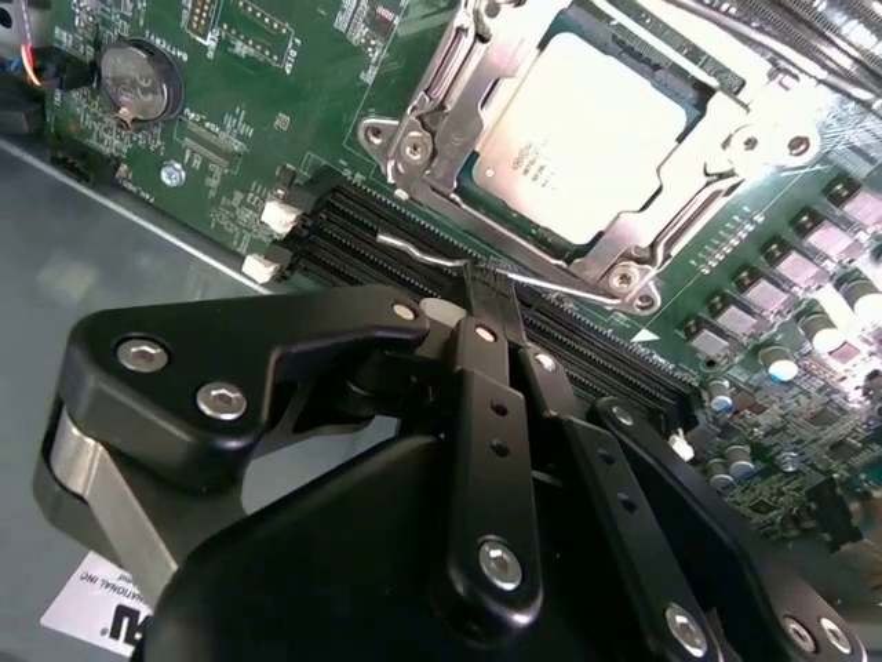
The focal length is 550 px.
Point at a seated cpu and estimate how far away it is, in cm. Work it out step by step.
Pixel: (593, 131)
Edges: (532, 220), (633, 70)
Size in pixels = sqrt((633 - 532)^2 + (220 - 70)^2) = 181 px
Actual size: about 4.3 cm
Distance from the camera = focal length * actual size / size in pixels = 550 * 4.3 / 181 = 13.1 cm
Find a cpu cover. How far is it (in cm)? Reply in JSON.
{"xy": [455, 104], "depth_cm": 13.8}
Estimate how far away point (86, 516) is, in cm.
7.8
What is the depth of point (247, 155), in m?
0.17
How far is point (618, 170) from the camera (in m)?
0.14
